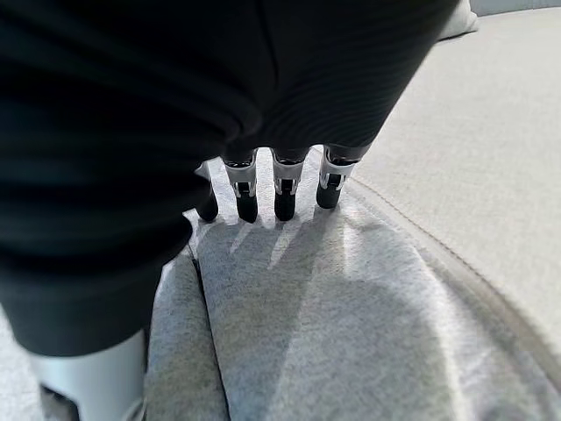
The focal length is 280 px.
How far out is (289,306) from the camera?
0.117 m

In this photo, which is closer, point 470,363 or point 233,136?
point 233,136

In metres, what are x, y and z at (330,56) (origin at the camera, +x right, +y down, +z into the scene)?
(0.014, -0.036, 0.060)

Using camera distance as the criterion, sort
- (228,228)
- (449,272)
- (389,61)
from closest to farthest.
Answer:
(389,61), (449,272), (228,228)

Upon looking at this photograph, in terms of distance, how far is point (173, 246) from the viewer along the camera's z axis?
0.219ft

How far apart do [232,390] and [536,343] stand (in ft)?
0.342

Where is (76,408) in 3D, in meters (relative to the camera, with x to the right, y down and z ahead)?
(-0.045, 0.043, 0.065)

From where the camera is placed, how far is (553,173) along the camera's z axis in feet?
0.449

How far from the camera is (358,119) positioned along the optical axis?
0.083 meters

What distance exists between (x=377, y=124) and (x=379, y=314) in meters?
0.070

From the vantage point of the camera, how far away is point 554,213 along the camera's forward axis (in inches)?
4.67

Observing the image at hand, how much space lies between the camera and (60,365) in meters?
0.061

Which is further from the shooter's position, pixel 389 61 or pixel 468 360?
pixel 468 360

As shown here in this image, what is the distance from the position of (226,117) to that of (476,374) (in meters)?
0.110

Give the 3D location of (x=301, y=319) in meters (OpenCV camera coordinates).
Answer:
(0.014, 0.039, 0.112)

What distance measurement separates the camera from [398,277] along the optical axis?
4.60 inches

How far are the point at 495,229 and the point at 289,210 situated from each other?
0.300 feet

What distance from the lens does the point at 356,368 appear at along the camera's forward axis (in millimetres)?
97

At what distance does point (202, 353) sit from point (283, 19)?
4.37 inches

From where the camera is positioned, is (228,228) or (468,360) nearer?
(468,360)

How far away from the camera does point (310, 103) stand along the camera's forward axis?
7.4cm

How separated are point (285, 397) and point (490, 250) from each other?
0.330 feet

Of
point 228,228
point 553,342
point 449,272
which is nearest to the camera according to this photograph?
point 553,342
